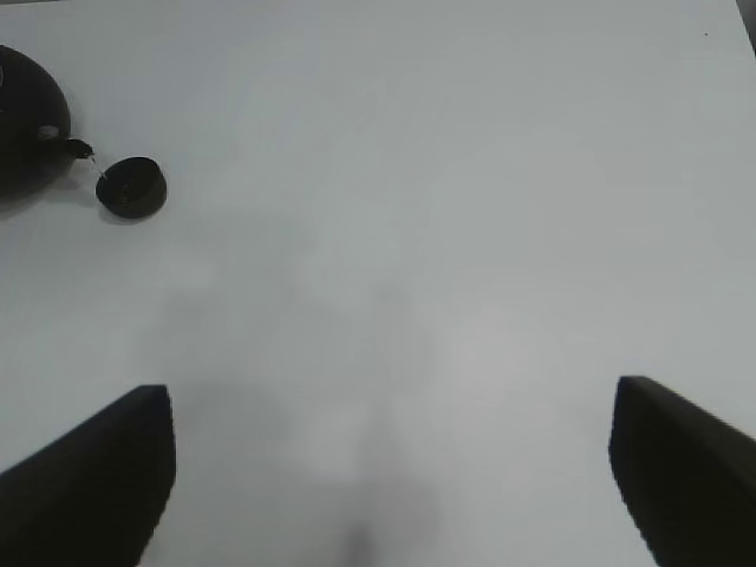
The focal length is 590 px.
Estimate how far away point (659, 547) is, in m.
0.104
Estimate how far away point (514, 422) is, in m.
0.338
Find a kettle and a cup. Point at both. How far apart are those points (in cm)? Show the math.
Kettle: at (30, 118), depth ≈ 41.1 cm
Cup: at (131, 187), depth ≈ 42.4 cm
Gap across the image ≈ 7.8 cm
Depth gap = 42.4 - 41.1 = 1.3 cm
Distance = sqrt(gap across the image^2 + depth gap^2) = sqrt(7.8^2 + 1.3^2) = 7.9 cm
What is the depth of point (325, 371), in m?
0.362
